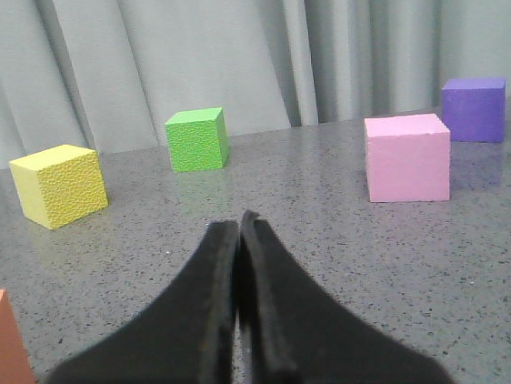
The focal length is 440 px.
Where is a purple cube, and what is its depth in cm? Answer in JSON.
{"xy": [472, 102], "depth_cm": 48.4}
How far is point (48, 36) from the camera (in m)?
0.610
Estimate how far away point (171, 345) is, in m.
0.062
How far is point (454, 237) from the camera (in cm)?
31.4
